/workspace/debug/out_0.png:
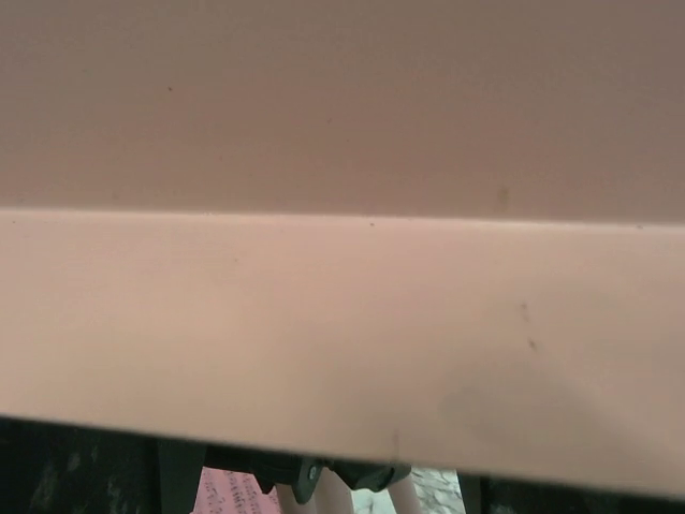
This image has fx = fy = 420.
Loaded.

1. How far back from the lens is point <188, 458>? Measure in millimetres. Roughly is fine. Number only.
109
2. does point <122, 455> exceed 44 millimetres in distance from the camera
yes
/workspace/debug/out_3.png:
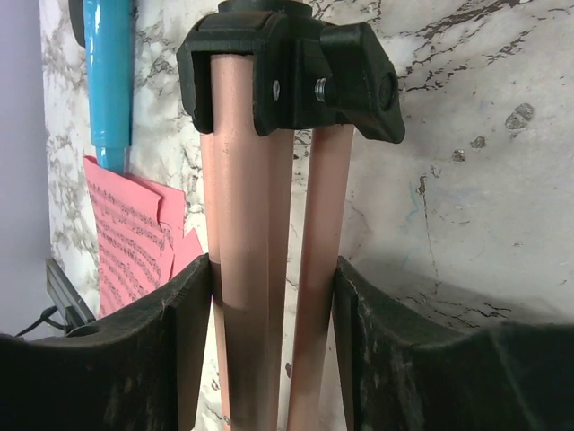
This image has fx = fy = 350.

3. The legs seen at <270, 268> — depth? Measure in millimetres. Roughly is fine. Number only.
110
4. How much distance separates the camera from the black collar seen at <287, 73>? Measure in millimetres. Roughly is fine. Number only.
89
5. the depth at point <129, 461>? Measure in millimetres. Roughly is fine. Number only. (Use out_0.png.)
79
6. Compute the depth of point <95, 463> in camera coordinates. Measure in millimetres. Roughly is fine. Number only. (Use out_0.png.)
68
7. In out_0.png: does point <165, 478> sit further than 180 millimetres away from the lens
no
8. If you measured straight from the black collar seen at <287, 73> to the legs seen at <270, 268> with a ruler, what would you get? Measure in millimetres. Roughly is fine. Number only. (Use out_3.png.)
57
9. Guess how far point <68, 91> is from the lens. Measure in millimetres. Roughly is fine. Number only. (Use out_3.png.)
482
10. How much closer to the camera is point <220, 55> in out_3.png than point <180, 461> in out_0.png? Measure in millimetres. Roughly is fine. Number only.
21
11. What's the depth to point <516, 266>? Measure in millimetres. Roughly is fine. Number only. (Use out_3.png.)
108
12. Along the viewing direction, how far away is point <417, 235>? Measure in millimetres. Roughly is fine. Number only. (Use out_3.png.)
131
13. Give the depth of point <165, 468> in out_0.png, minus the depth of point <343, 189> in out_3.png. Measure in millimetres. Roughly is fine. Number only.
-26
